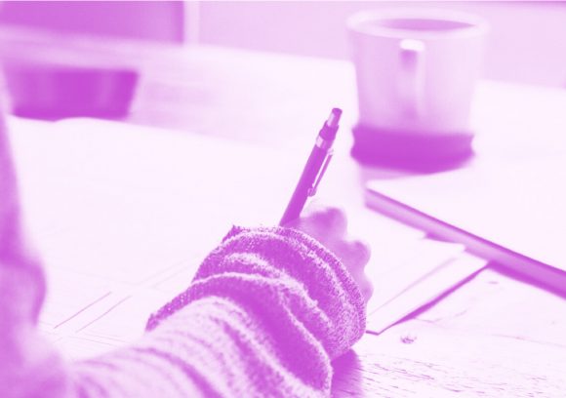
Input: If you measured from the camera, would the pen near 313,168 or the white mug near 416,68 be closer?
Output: The pen
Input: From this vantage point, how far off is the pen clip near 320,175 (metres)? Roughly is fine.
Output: About 0.68m
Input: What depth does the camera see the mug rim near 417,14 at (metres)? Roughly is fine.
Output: About 0.96m
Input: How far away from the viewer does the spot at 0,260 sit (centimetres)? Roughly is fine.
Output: About 45cm
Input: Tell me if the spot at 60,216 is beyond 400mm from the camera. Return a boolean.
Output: True
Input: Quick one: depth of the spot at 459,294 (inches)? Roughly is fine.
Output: About 27in
